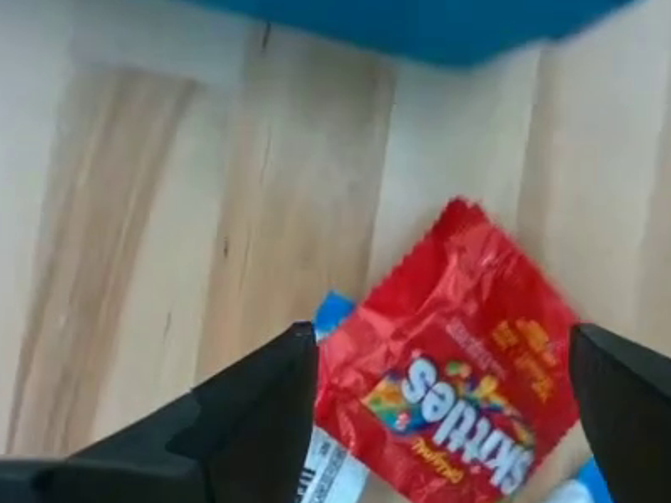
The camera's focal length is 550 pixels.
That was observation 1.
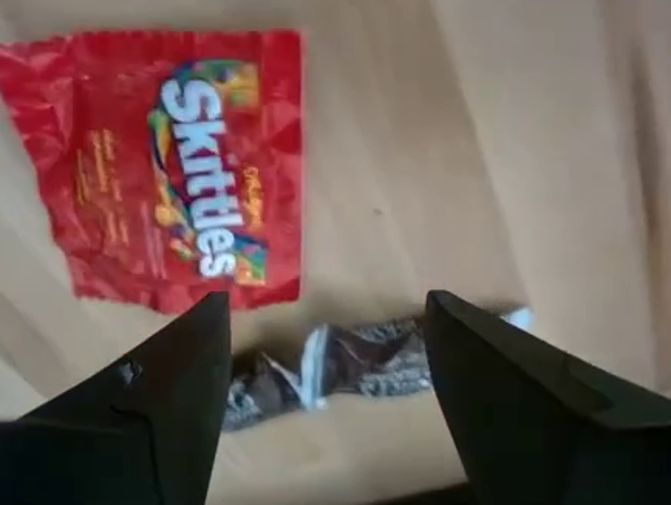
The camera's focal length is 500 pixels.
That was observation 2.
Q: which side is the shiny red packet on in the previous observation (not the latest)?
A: right
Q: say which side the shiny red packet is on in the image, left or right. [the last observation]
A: left
